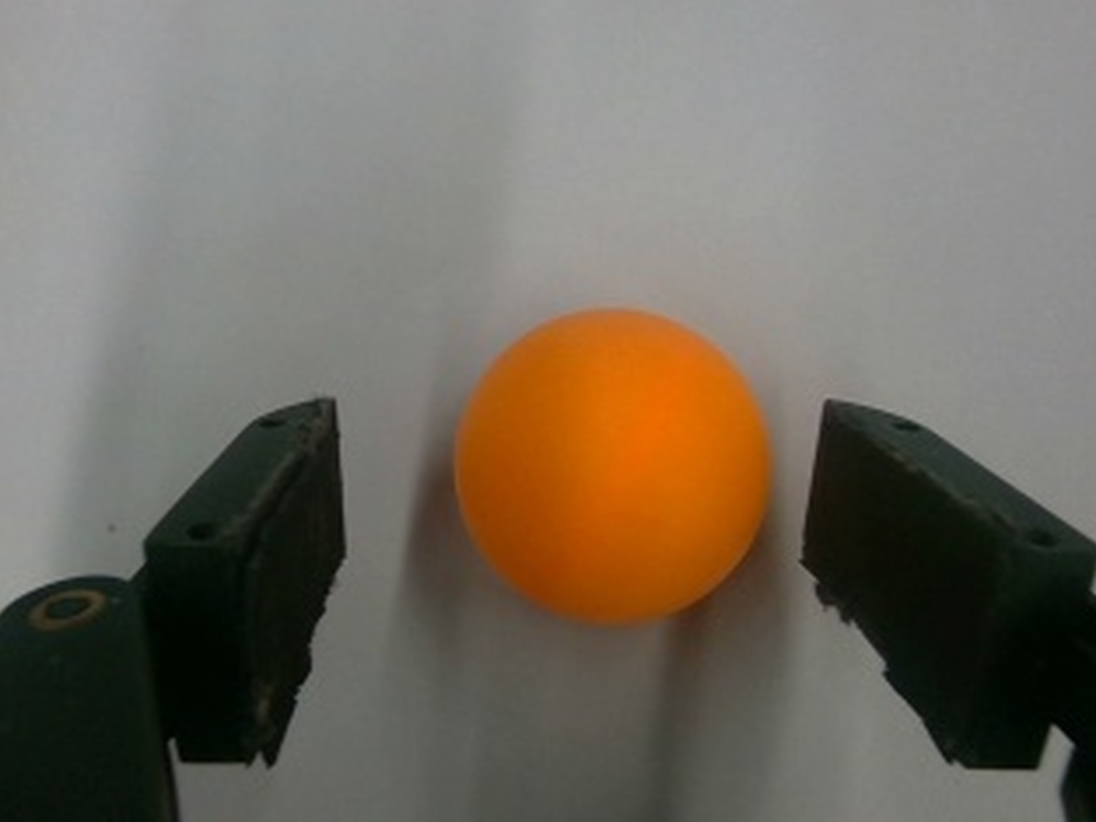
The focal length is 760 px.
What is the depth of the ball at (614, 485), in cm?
9.2
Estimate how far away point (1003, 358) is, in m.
0.115
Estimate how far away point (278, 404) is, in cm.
12.9
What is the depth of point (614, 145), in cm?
12.7
